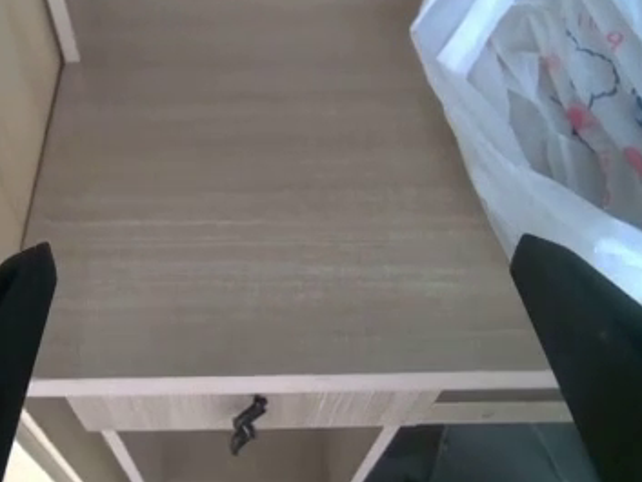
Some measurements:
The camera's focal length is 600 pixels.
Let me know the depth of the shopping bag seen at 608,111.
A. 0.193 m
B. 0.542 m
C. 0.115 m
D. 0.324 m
B
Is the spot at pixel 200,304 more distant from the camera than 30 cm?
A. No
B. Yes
B
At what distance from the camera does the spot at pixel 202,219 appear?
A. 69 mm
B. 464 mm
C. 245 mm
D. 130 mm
B
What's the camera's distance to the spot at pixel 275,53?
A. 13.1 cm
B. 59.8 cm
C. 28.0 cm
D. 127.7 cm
B
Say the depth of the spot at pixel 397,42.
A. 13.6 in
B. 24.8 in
B
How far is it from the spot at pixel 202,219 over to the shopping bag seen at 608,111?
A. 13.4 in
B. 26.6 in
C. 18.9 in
A
